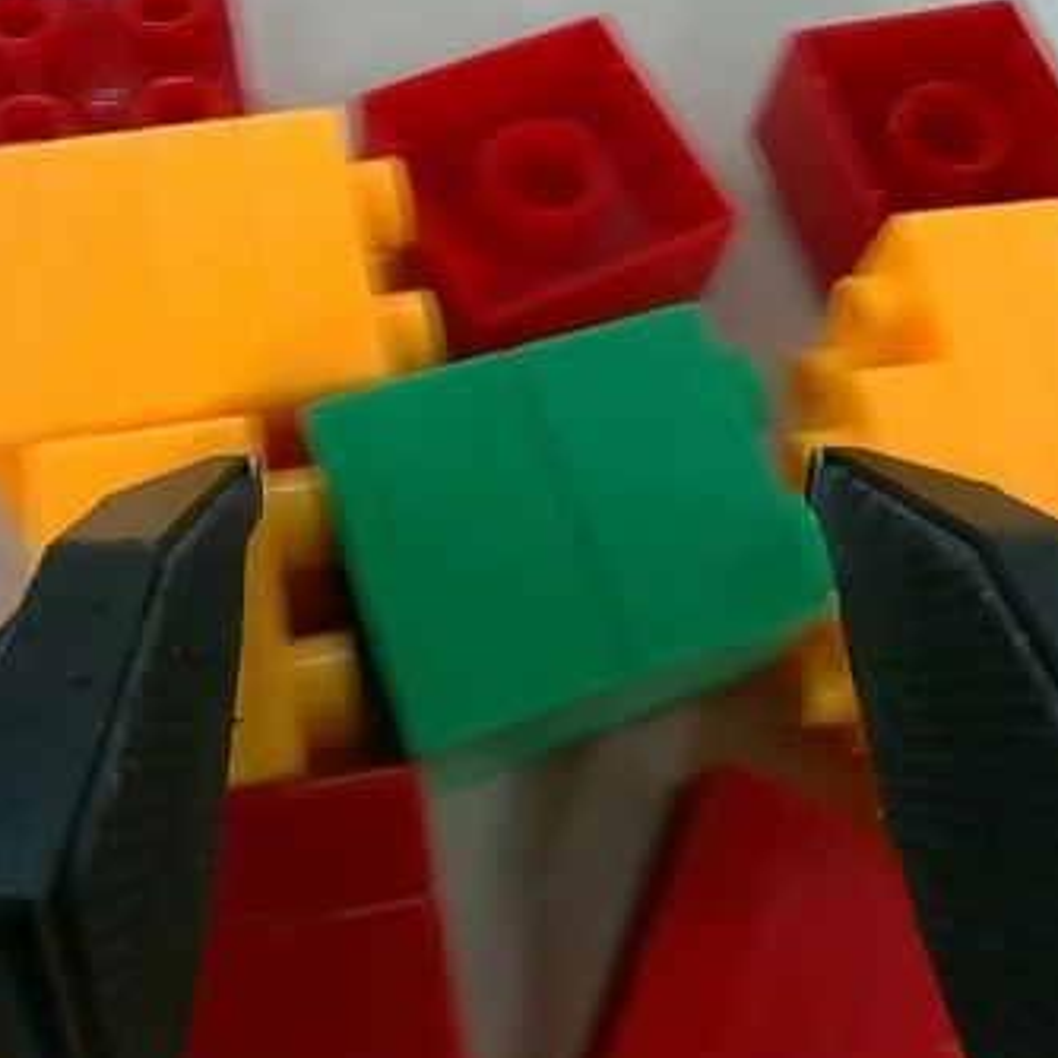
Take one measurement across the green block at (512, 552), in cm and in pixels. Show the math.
Real size: about 3.9 cm
Edge pixels: (359, 603), (774, 465)
Apparent size = sqrt((774 - 359)^2 + (603 - 465)^2) = 437 px
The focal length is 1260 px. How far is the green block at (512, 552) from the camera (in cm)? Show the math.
Distance = focal length * real size / apparent size = 1260 * 3.9 / 437 = 11.2 cm
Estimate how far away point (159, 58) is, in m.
0.136
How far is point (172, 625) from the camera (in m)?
0.075
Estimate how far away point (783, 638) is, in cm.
10.7
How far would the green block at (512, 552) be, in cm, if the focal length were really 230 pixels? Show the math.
Distance = focal length * real size / apparent size = 230 * 3.9 / 437 = 2.1 cm
